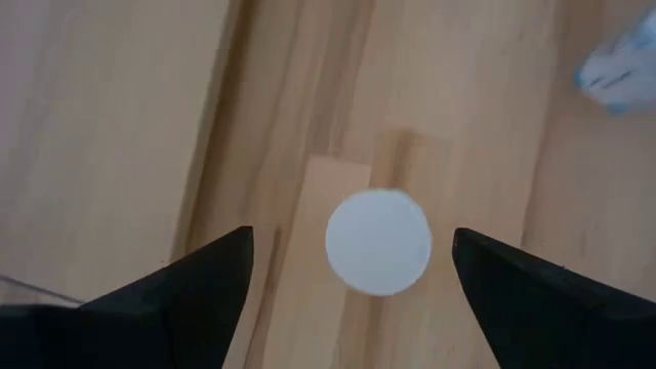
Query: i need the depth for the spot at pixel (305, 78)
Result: 0.220 m.
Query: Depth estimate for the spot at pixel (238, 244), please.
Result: 0.090 m.
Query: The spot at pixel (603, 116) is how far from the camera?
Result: 0.188 m.
